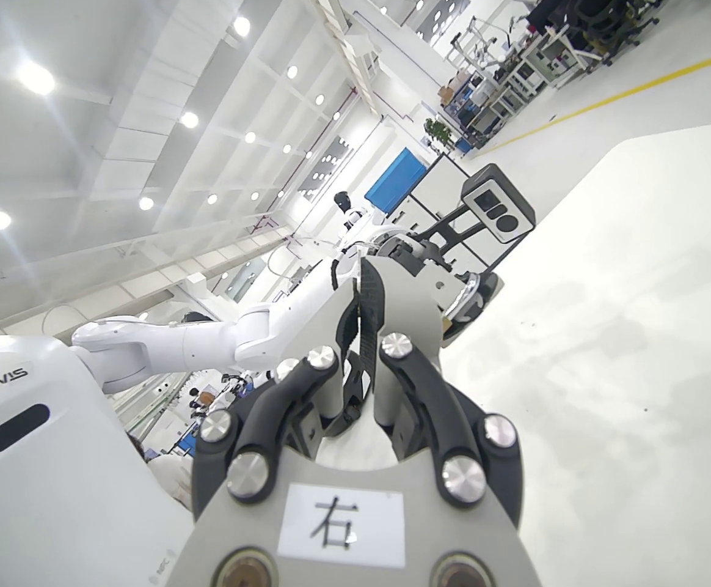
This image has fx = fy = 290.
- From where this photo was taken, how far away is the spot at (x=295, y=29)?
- about 3.97 meters
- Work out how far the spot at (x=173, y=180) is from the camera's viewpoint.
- about 4.06 meters
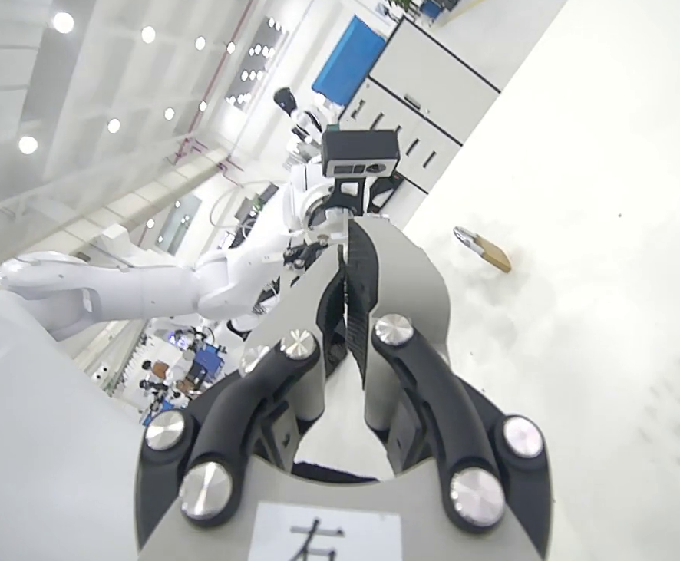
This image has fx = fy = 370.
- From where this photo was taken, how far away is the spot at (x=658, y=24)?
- about 0.32 meters
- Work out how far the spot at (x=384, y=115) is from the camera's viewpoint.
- about 2.29 meters
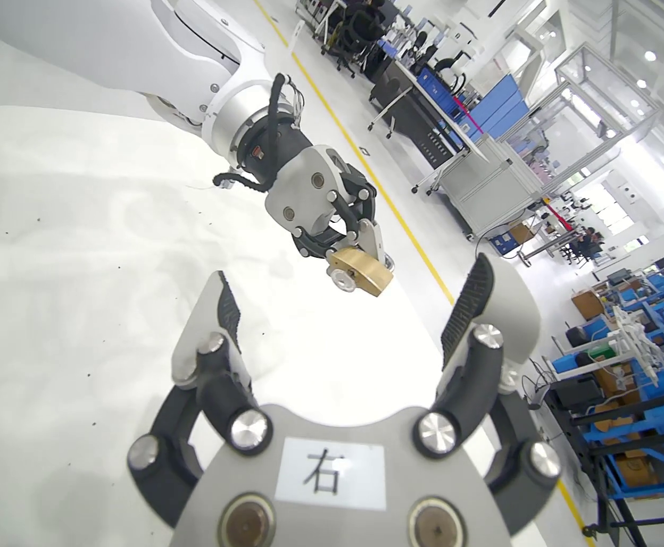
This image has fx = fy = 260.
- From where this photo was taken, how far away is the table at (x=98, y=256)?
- about 0.28 meters
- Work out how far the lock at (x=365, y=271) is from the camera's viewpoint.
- about 0.19 meters
